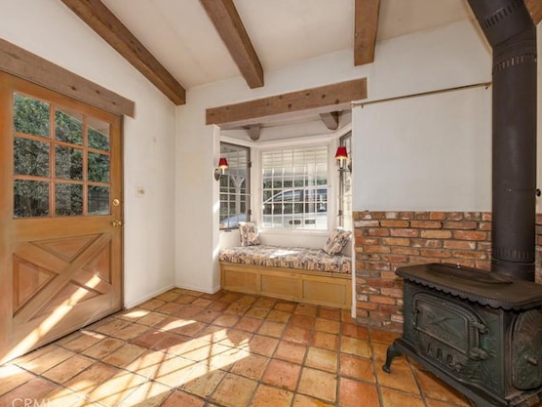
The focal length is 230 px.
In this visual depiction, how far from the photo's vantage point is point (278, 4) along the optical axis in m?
2.04

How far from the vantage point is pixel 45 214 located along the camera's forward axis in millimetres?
1989

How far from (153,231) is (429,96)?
3.35 m

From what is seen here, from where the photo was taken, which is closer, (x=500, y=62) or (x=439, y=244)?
(x=500, y=62)

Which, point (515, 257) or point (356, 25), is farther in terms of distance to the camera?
point (356, 25)

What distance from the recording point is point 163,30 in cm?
239

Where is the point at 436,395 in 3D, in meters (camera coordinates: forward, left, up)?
(1.46, -1.03, -1.19)

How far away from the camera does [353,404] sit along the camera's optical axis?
1.39 m

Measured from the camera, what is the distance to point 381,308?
224cm

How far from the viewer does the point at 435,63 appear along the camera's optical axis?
2.16 m

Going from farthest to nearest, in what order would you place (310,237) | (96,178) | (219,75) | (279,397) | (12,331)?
(310,237) > (219,75) > (96,178) > (12,331) > (279,397)

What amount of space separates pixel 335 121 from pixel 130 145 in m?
2.67

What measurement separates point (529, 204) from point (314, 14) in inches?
85.9

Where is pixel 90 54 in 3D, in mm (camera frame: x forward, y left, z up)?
(2274, 1757, 1450)

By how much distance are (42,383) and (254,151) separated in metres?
3.53

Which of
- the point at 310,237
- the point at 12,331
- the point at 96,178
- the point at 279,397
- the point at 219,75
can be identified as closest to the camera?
the point at 279,397

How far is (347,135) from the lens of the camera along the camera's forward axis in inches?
133

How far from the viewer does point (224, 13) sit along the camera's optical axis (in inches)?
77.7

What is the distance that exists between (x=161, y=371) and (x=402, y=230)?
2.27 metres

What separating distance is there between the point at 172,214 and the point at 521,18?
3652 millimetres

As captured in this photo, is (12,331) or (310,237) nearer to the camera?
(12,331)

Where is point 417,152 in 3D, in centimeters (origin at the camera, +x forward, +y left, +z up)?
(218, -136, 47)

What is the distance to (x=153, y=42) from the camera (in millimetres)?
2550
